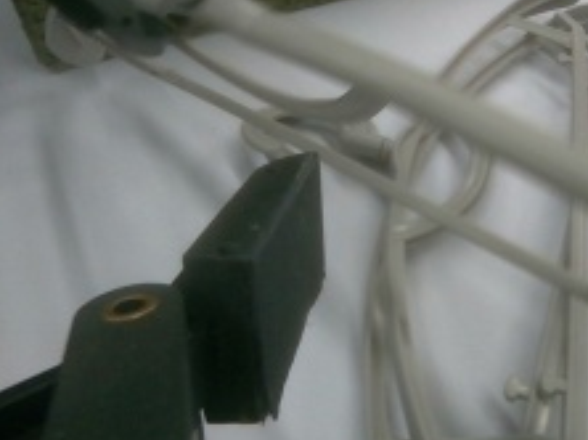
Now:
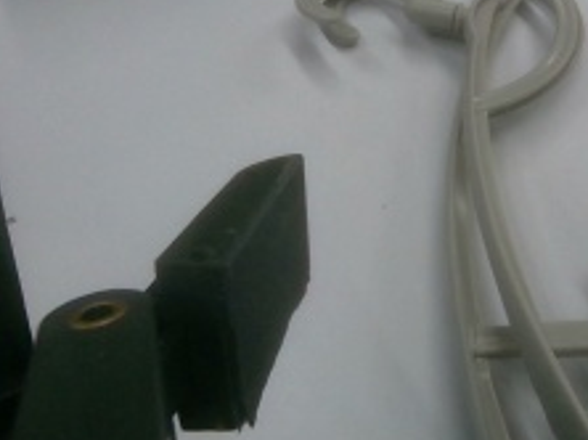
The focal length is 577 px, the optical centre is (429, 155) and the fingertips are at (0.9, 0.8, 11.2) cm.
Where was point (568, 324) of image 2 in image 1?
[462, 439]
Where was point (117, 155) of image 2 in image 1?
[65, 269]
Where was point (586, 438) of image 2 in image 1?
out of view
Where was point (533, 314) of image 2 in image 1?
[431, 430]
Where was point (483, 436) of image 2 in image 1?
out of view
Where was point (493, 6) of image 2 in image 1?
[418, 135]
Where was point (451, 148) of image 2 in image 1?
[371, 272]
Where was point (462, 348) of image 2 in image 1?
out of view
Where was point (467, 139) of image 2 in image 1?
[386, 264]
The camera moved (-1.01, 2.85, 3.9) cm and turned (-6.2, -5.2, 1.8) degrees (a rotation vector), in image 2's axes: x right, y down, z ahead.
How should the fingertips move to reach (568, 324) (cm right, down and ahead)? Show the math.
In image 1: (462, 439)
Lens distortion: small
With the camera's turn undone = (462, 439) rotated by (6.2, 5.2, -1.8) degrees = (520, 365)
Disparity in x = 520 - 568 = -48 px
Pixels from centre = 520 - 429 = 91 px
Depth = (focal length * move right - pixels from centre * move ahead) / disparity = (577 * (-1.01) - 91 * 3.9) / (-48) = (-582.77 - 354.9) / (-48) = -937.67 / (-48) = 19.5 cm
Right of the camera = (x - centre x) * depth / focal length = (568 - 429) * 19.5 / 577 = 4.7 cm
Down from the camera = (y - centre y) * depth / focal length = (324 - 155) * 19.5 / 577 = 5.7 cm
From the fingertips = (right, down, depth) - fingertips = (4.7, 5.7, 19.5) - (0.9, 0.8, 11.2) = (3.8, 4.9, 8.3) cm
If I closed now, would that point be between the fingertips? no
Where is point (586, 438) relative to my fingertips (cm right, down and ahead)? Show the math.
In image 1: out of view, so can't triangulate
Depth by eye ~ 16.4 cm
Right of the camera = (x - centre x) * depth / focal length = (586 - 429) * 16.4 / 577 = 4.5 cm
Down from the camera = (y - centre y) * depth / focal length = (438 - 155) * 16.4 / 577 = 8.0 cm
From the fingertips = (right, down, depth) - fingertips = (4.5, 8.0, 16.4) - (0.9, 0.8, 11.2) = (3.6, 7.2, 5.2) cm
If I closed now, would that point be between the fingertips? no
